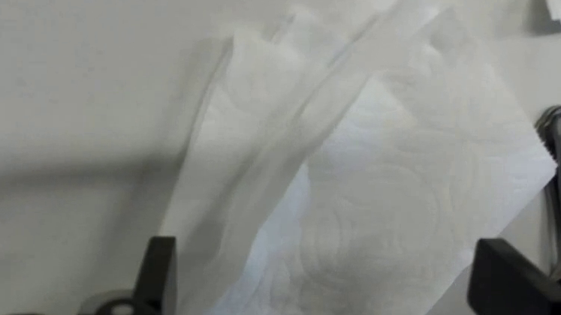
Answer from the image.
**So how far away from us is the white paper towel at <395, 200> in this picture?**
226 millimeters.

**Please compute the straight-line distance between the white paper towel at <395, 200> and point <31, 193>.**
137 millimeters.

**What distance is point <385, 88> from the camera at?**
205 millimeters.

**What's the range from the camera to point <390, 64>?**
204 millimeters.

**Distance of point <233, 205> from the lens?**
207 millimeters.

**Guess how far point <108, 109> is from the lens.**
172 millimeters.

